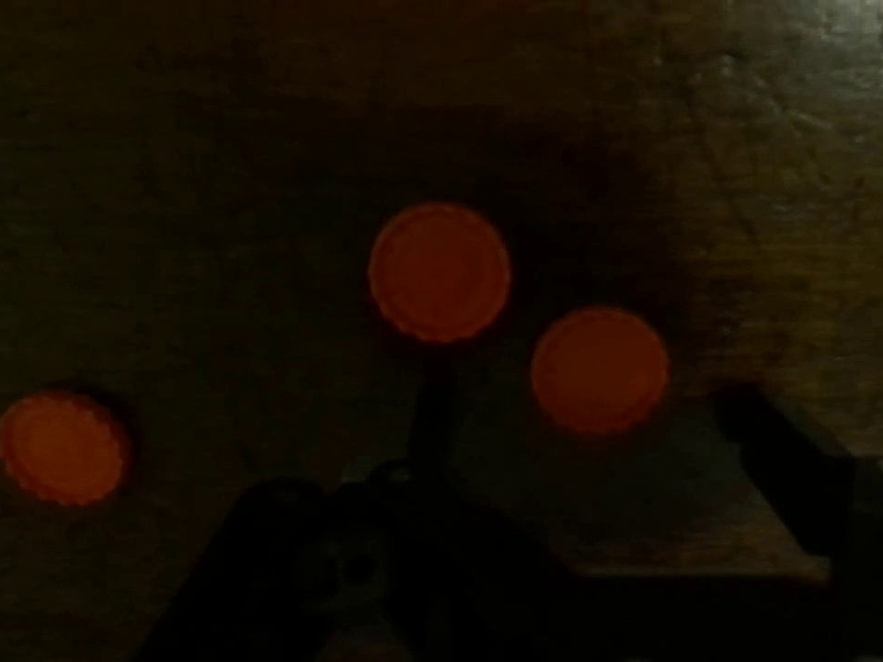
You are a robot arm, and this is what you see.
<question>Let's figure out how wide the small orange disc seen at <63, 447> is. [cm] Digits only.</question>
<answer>3.3</answer>
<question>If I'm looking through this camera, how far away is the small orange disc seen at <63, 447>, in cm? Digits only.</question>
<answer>17.2</answer>
